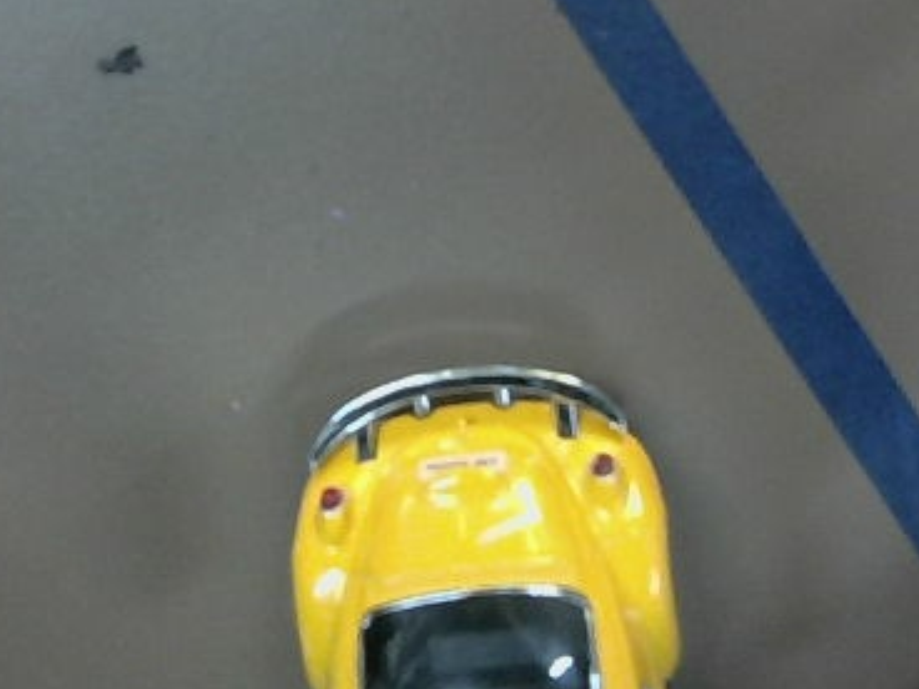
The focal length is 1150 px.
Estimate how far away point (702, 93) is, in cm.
14.9
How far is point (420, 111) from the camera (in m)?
0.153
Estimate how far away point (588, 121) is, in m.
0.151
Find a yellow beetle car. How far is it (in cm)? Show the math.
Position in the image: (488, 627)
Edge pixels: (306, 671), (677, 640)
Size in the image = √((677 - 306)² + (671 - 640)²) = 372 px
Actual size ≈ 4.6 cm
Distance from the camera = focal length · actual size / size in the image = 1150 · 4.6 / 372 = 14.2 cm
